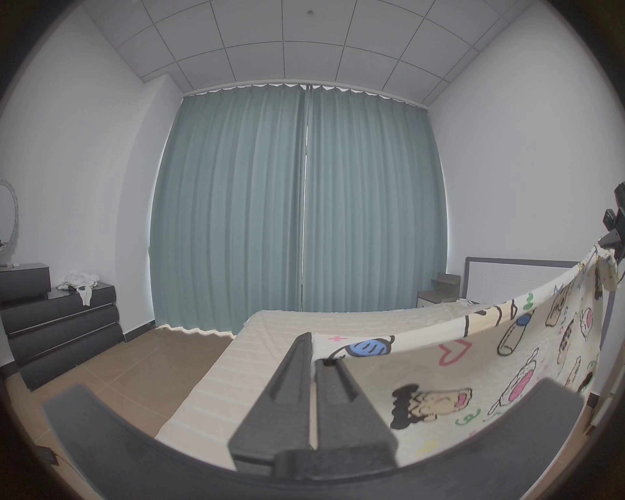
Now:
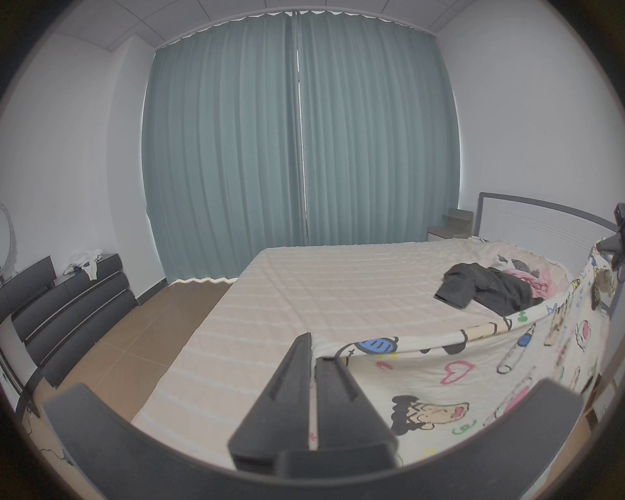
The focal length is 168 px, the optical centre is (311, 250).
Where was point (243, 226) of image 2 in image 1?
[240, 284]
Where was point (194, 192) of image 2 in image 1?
[198, 244]
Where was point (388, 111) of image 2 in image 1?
[382, 187]
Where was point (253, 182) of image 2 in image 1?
[255, 245]
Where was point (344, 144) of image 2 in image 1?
[342, 217]
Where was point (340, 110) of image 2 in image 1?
[340, 186]
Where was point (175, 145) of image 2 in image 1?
[188, 195]
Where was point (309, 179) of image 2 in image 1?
[308, 248]
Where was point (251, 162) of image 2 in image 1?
[256, 226]
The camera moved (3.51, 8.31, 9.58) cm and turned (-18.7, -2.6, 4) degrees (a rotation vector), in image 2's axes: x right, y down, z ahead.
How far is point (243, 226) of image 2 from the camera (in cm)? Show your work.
Same point in image 1: (240, 284)
Lens distortion: small
Corrected for the turn = (240, 284) rotated by (18.7, 2.6, -4) degrees = (250, 233)
Parallax in x = 250 - 243 = 7 px, too small to triangulate
Depth by eye: about 143.7 cm
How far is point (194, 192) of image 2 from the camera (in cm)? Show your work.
Same point in image 1: (198, 244)
Lens distortion: too large to triangulate
Depth by eye: about 131.1 cm
